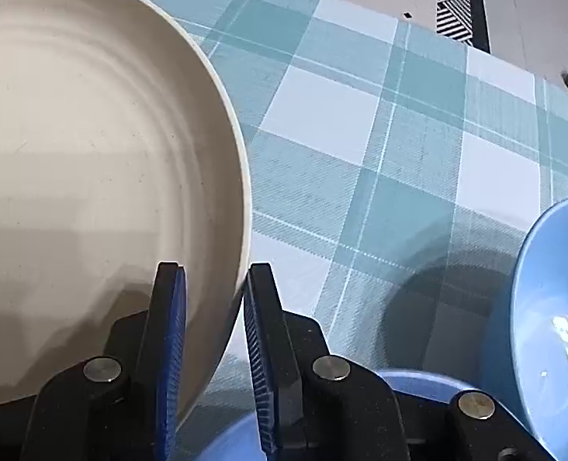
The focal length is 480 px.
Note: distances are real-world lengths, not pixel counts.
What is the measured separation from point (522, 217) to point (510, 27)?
1359 millimetres

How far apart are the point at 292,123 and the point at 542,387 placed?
11.00 inches

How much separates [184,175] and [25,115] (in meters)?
0.069

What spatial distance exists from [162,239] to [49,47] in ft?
0.298

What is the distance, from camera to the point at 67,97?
161mm

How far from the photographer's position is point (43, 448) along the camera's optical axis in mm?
57

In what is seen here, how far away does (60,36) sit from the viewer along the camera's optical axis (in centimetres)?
16.1

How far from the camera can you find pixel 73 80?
0.530ft

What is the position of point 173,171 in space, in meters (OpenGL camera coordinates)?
(-0.038, 0.020, -0.160)

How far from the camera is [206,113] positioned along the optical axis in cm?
15.3

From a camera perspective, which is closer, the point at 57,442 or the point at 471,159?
the point at 57,442

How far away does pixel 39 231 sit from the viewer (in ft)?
0.499

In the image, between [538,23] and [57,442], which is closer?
[57,442]

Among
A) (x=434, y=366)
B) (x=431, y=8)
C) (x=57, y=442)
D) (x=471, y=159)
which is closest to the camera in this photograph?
(x=57, y=442)

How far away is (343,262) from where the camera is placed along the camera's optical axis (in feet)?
1.038

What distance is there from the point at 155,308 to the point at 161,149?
8.0 centimetres

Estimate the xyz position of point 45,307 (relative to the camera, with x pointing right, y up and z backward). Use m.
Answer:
(-0.080, -0.029, -0.147)

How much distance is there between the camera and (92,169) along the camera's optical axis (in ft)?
0.521

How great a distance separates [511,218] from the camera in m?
0.356

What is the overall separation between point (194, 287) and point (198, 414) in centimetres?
14.4

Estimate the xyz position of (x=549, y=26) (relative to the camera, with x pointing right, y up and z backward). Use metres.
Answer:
(1.029, 0.700, -1.454)

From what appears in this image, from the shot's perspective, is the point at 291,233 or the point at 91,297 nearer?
the point at 91,297

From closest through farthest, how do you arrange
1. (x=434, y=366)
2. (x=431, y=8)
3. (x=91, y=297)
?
1. (x=91, y=297)
2. (x=434, y=366)
3. (x=431, y=8)
